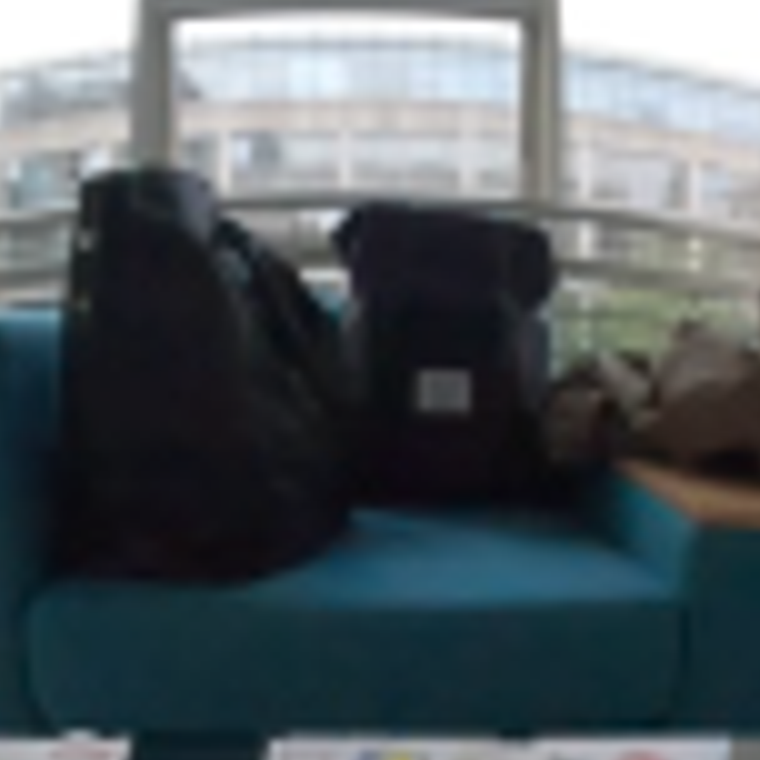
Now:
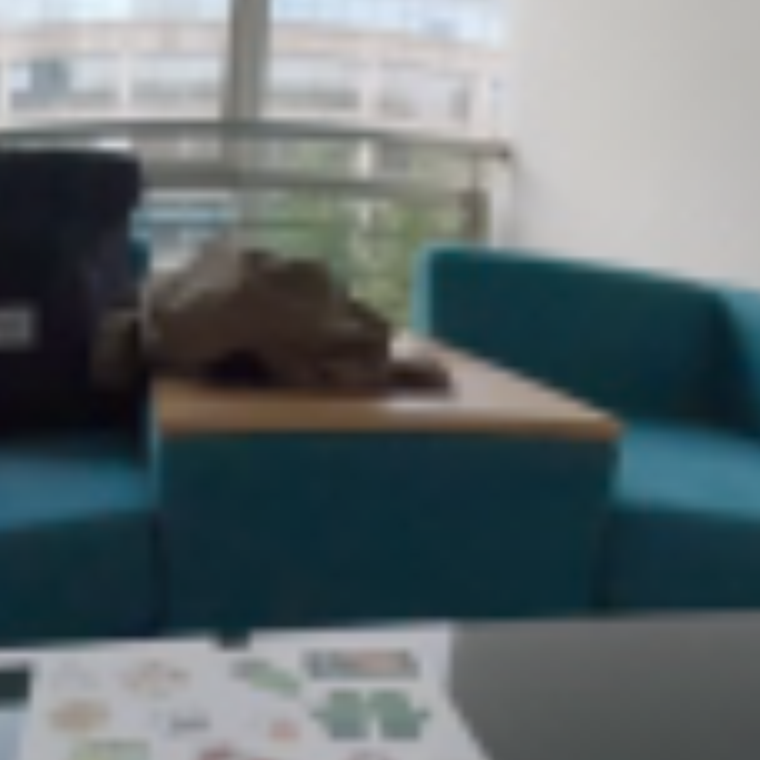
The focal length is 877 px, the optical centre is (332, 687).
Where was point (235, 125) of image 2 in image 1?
[540, 208]
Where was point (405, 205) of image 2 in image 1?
[709, 298]
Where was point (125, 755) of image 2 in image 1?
out of view
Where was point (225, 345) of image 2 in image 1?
[724, 436]
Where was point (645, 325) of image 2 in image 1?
out of view
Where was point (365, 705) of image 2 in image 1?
out of view
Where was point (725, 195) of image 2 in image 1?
out of view
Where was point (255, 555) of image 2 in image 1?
out of view
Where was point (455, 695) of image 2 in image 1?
out of view
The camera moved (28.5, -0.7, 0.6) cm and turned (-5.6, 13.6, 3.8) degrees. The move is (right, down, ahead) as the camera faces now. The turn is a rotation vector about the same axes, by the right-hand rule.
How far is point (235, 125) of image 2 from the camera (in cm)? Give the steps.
Same point in image 1: (540, 208)
Lens distortion: too large to triangulate
Depth by eye ≈ 232.0 cm
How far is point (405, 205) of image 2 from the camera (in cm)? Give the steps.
Same point in image 1: (709, 298)
Lens distortion: too large to triangulate
Depth by eye ≈ 253.6 cm
